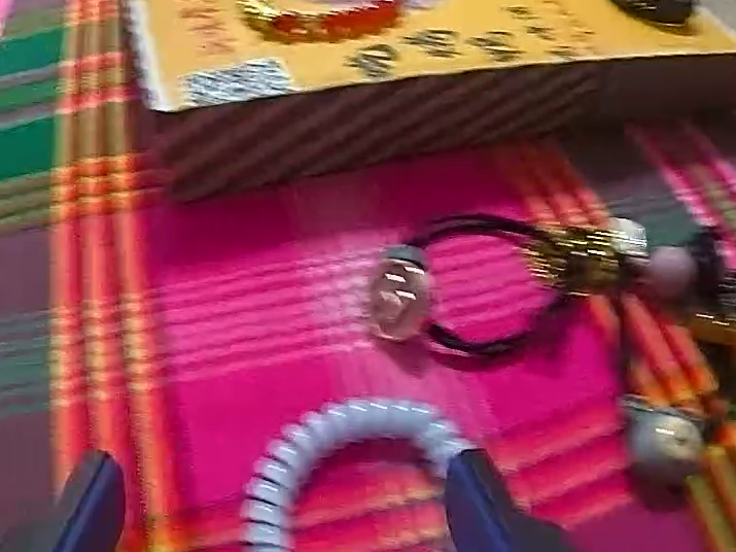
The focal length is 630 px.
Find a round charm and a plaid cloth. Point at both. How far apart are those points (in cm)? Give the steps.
Round charm: at (401, 287), depth ≈ 15.6 cm
Plaid cloth: at (1, 302), depth ≈ 17.0 cm
Gap in the image plane ≈ 11.1 cm
Depth gap = 17.0 - 15.6 = 1.4 cm
Distance = √(gap in the image plane² + depth gap²) = √(11.1² + 1.4²) = 11.2 cm
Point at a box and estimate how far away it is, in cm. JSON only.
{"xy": [224, 125], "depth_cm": 16.9}
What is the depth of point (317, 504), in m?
0.133
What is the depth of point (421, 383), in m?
0.151
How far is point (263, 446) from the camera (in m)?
0.143
